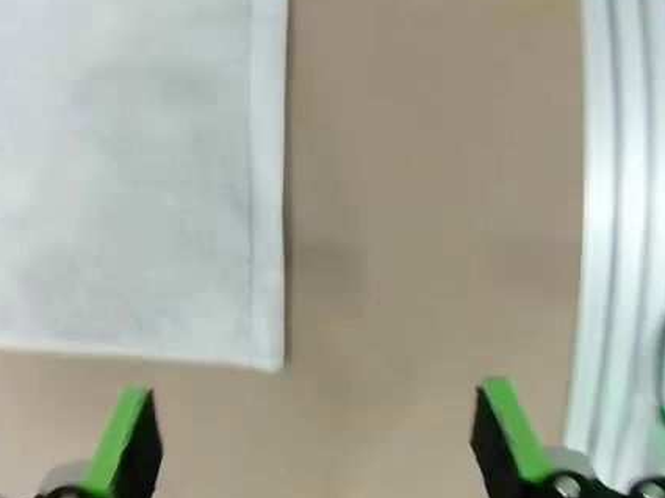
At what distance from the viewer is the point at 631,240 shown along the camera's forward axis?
0.41 meters

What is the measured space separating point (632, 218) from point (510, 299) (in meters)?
0.20

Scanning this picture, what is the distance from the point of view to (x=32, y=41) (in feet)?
0.91

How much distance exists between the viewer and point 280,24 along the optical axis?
0.27 metres

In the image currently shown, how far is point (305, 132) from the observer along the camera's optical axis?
276 mm

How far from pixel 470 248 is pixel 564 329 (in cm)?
6.9

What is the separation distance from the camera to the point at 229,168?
0.28 m

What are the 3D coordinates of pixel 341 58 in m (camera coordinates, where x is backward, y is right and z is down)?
(-0.269, 0.005, -0.093)

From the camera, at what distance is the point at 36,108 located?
283mm

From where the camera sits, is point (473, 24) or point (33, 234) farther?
point (33, 234)

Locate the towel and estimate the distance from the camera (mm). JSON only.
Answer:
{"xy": [68, 104], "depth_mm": 282}

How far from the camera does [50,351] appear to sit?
30.7 centimetres

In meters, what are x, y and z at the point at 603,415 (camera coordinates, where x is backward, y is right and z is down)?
(-0.435, 0.232, 0.143)

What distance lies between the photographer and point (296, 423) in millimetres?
303

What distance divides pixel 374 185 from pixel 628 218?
247 mm

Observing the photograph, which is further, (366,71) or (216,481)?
(216,481)

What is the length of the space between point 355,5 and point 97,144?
15.4 cm

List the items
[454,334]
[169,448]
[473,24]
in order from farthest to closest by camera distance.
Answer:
[169,448], [454,334], [473,24]
